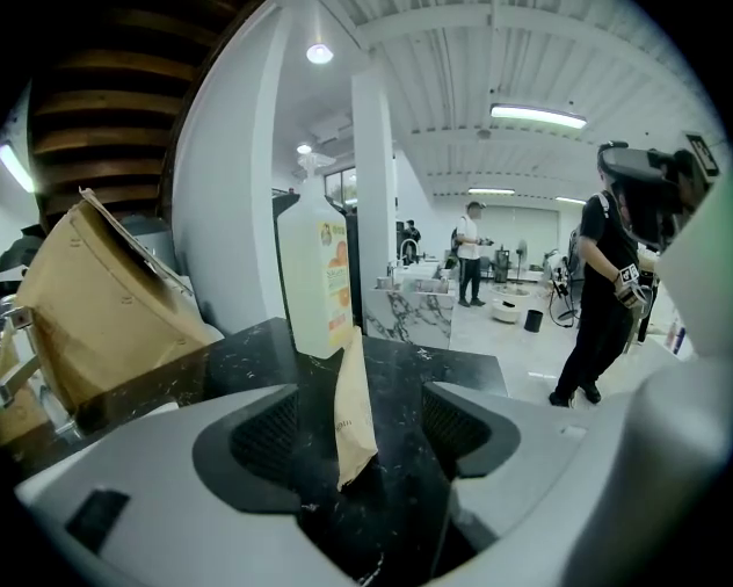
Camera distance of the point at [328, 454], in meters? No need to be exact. 0.12 meters
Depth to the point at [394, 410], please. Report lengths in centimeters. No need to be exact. 16 centimeters
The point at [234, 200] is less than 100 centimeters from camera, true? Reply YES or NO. YES
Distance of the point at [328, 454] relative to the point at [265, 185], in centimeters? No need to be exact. 82 centimeters
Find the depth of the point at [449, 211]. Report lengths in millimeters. 5510 millimeters
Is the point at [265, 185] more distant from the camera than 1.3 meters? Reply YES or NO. NO
